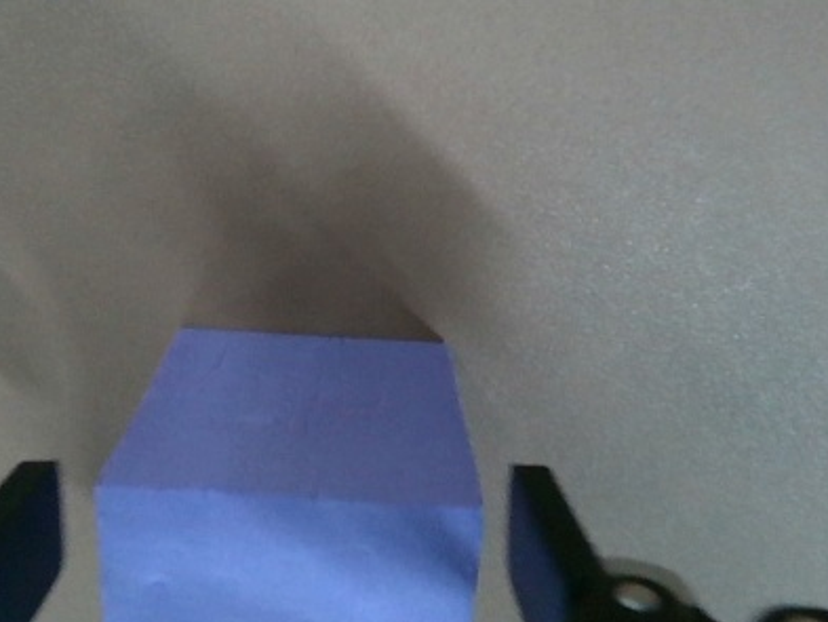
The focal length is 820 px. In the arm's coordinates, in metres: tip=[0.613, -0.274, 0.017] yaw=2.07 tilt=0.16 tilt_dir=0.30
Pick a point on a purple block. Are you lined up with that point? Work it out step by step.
Purple block: at (289, 504)
Spot straight below the gripper: (284, 516)
Gap right in the picture ≈ 0.005 m
Gap up in the picture ≈ 0.026 m
Picture right, in the arm's axes = (cos(yaw), sin(yaw)) = (cos(2.07), sin(2.07)) = (-0.479, 0.878)
Picture up, in the arm's axes = (-sin(yaw), cos(yaw)) = (-0.878, -0.479)
Move = gap right × picture right + gap up × picture up = 0.005 × (-0.479, 0.878) + 0.026 × (-0.878, -0.479) = (-0.025, -0.008) m
Target = tip + move = (0.613, -0.274) + (-0.025, -0.008) = (0.588, -0.282) m
Distance to move = √((-0.025)² + (-0.008)²) = 0.026 m
Lined up (within 0.02 m)? 0.026 ≥ 0.02, so no
